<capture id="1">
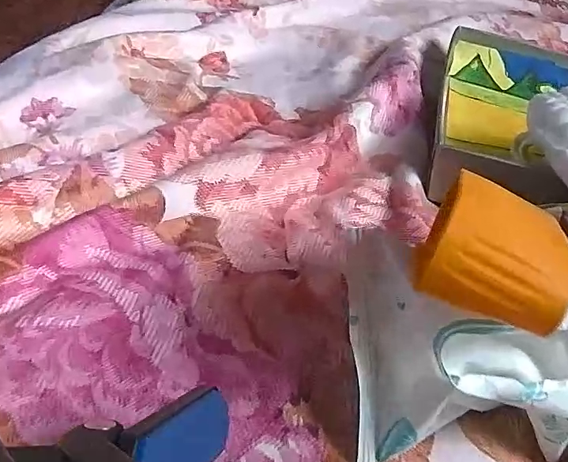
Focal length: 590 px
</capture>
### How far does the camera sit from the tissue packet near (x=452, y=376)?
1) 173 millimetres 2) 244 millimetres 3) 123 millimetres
1

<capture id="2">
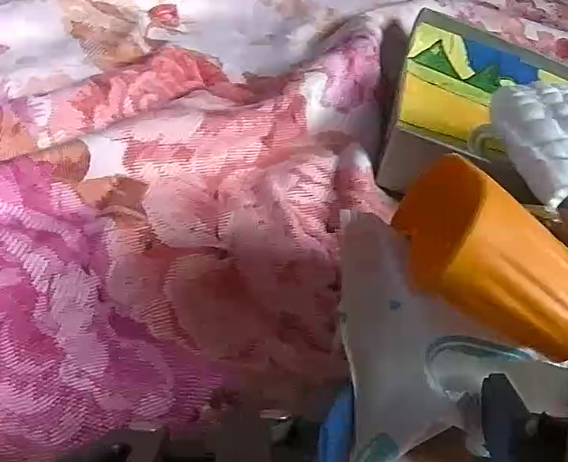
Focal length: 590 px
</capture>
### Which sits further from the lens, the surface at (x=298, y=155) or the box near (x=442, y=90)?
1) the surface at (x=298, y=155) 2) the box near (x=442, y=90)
2

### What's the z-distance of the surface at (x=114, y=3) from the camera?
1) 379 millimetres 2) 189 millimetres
1

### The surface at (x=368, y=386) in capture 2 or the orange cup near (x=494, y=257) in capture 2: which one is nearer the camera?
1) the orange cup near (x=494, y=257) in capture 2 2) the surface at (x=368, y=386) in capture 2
1

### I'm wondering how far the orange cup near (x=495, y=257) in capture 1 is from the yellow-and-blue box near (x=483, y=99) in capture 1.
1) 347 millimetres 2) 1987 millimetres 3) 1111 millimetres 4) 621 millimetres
1

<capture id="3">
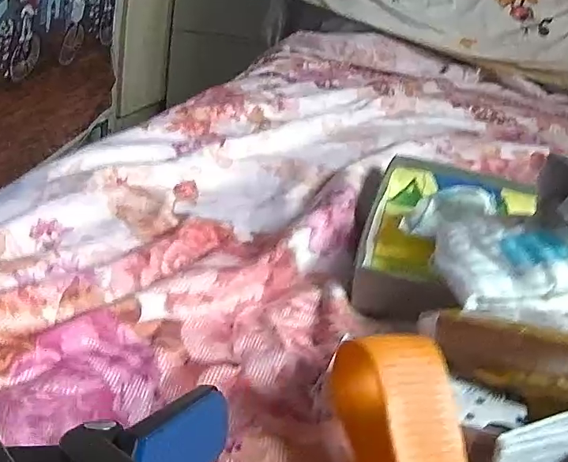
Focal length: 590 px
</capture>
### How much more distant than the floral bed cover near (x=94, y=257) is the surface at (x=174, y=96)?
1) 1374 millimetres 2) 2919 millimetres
1

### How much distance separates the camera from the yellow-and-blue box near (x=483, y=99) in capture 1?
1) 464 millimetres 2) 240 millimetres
1

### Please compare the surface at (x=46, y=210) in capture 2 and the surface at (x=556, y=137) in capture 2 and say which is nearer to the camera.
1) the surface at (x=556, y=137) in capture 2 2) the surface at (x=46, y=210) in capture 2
2

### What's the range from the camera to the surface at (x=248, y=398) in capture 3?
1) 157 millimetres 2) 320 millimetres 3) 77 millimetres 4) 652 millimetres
2

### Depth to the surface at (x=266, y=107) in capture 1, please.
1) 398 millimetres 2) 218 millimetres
1

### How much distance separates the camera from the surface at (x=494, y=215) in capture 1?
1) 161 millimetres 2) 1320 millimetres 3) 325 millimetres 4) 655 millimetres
1

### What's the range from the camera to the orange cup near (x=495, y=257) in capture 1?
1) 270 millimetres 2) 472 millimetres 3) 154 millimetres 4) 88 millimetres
3

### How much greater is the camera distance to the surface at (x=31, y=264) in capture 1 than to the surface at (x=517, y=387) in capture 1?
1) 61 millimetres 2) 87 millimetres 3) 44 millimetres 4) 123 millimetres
1

